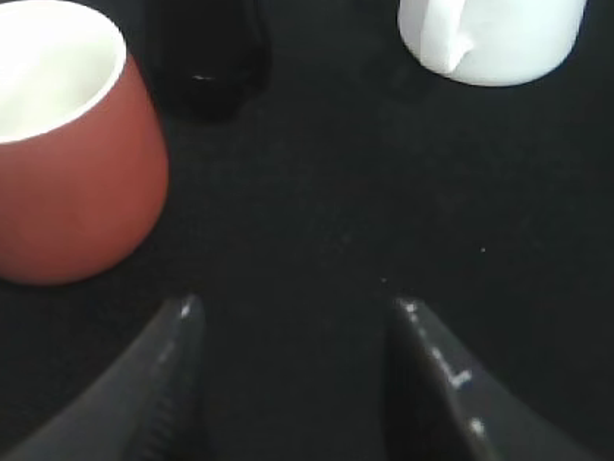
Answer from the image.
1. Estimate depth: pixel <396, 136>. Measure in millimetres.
334 millimetres
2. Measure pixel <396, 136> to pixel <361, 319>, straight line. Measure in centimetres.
9.8 centimetres
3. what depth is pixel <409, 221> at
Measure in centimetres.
30.5 centimetres
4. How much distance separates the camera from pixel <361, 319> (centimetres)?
27.7 centimetres
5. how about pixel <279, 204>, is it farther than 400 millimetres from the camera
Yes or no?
no
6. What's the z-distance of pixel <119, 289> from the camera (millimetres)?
283 millimetres
